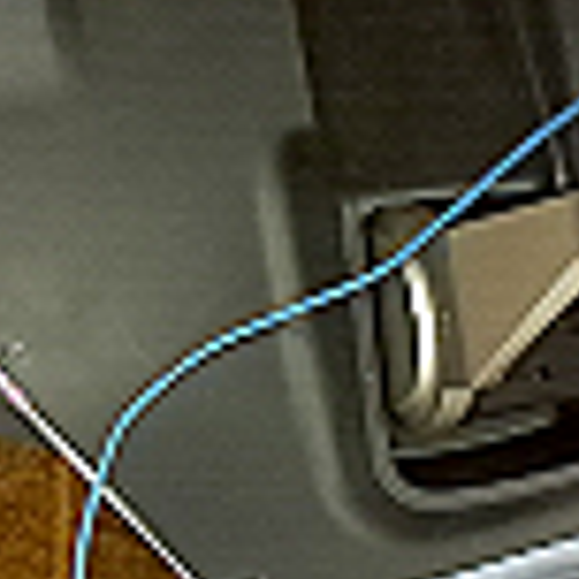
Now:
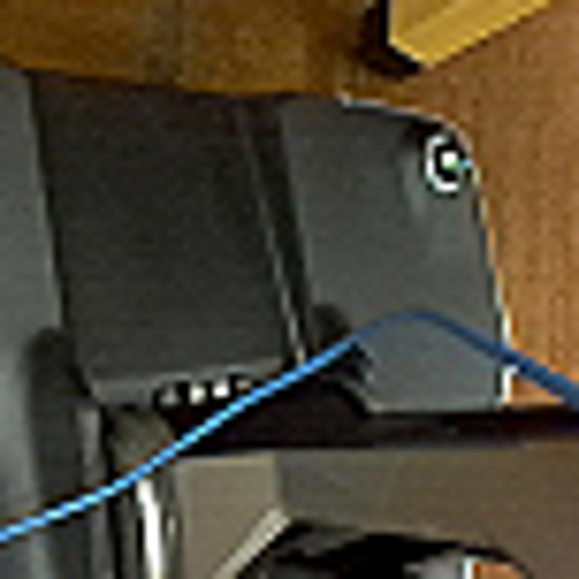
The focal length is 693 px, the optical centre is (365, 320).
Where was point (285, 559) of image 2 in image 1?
out of view
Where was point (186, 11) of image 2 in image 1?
out of view
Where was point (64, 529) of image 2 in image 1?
[326, 318]
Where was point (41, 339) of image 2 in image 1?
[294, 139]
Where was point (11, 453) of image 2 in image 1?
[273, 248]
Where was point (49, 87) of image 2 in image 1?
out of view
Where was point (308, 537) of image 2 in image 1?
out of view
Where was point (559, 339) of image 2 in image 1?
out of view
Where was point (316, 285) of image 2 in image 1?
out of view
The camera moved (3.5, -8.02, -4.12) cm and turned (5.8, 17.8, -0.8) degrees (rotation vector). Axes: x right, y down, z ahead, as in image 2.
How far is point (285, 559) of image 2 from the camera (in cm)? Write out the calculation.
Same point in image 1: out of view, so can't triangulate
Estimated depth ≈ 32.3 cm
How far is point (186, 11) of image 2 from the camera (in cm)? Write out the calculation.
Same point in image 1: out of view, so can't triangulate
Estimated depth ≈ 82.3 cm
